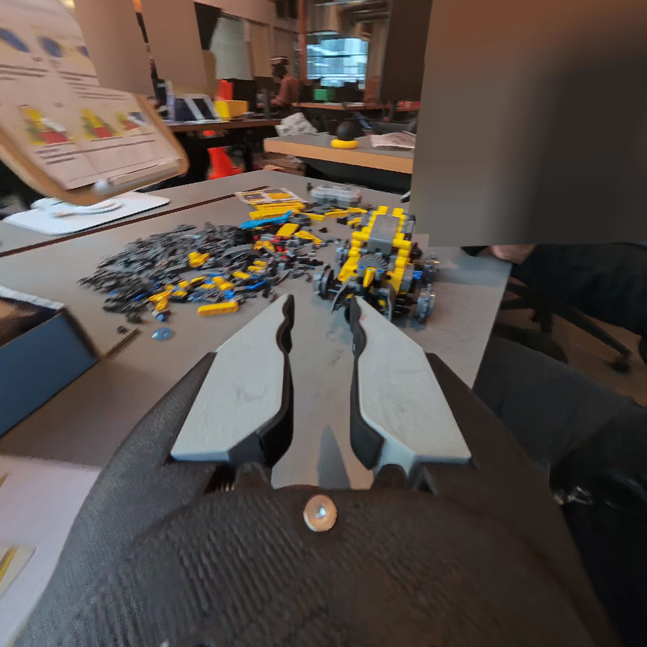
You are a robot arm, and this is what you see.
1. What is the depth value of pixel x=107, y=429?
0.19 m
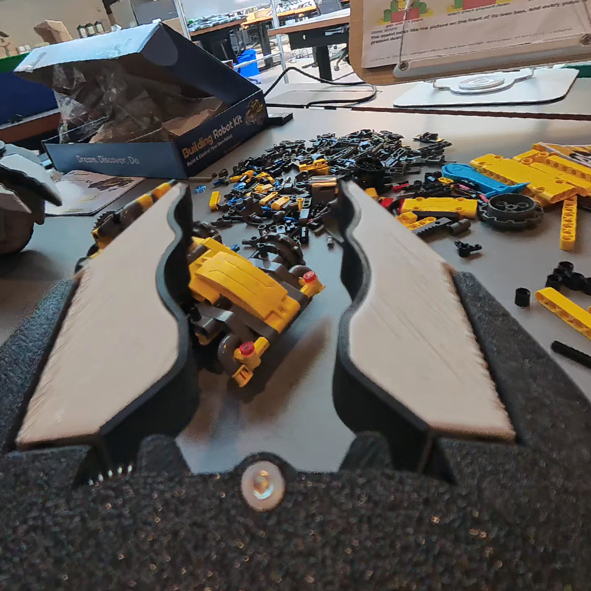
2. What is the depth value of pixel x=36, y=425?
0.06 m
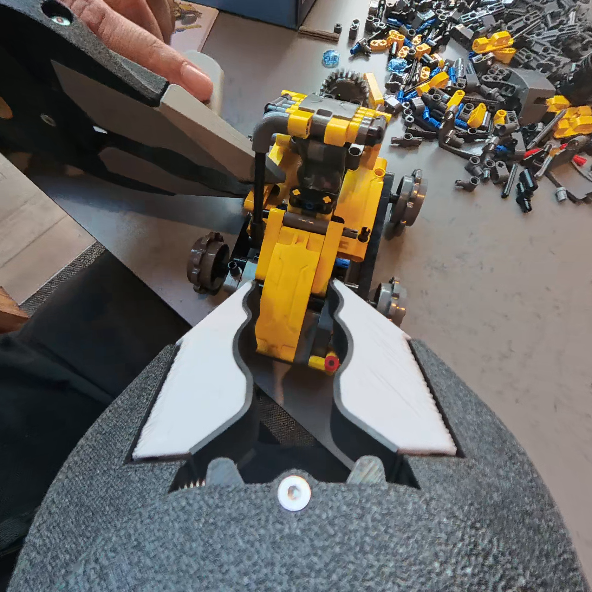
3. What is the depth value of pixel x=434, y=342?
0.18 m
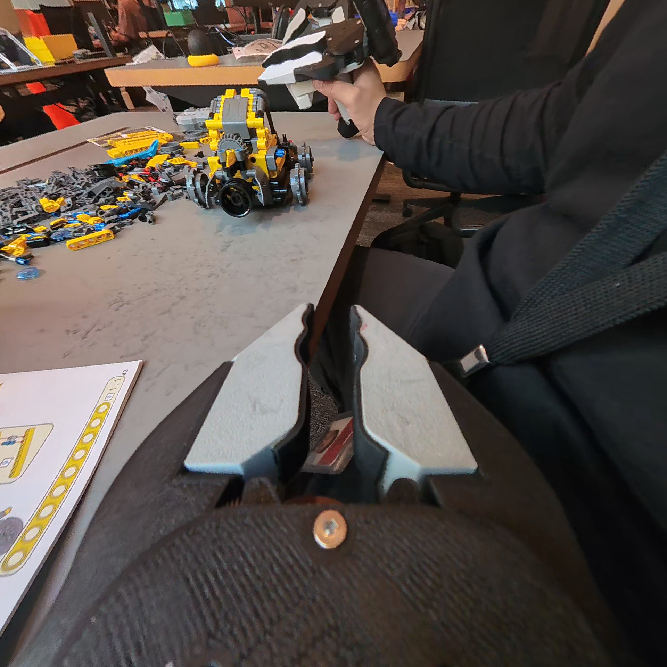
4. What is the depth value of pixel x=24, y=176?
0.43 m
